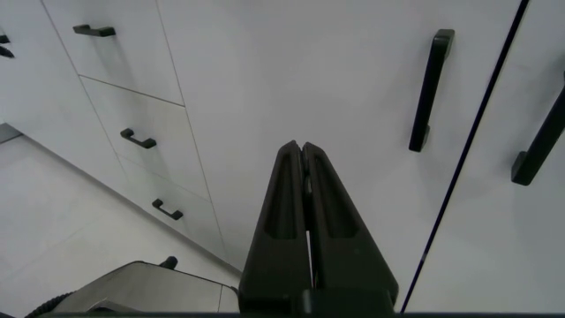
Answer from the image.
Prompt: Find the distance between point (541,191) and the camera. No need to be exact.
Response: 24 cm

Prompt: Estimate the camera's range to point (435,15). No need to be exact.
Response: 21 cm

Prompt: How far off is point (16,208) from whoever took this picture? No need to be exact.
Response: 108 cm

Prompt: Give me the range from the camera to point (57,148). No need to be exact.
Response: 114 cm

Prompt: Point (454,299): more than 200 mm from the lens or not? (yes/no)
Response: Yes

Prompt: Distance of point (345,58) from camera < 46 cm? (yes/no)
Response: Yes

